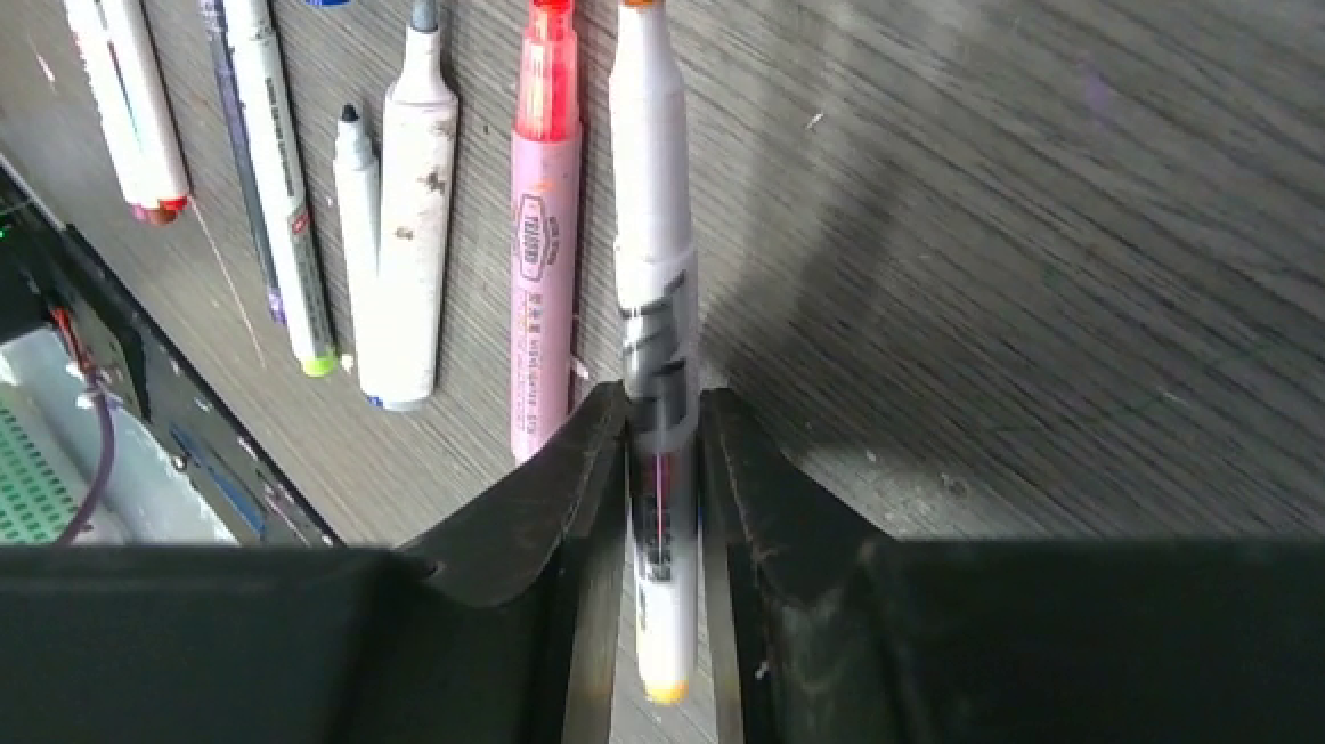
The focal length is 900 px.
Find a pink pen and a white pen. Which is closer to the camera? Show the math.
Pink pen: at (546, 229), depth ≈ 14.7 cm
White pen: at (655, 176), depth ≈ 10.2 cm
Compare the depths: 10.2 < 14.7
Closer: white pen
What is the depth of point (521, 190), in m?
0.14
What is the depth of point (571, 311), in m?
0.16
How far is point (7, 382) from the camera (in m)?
0.76
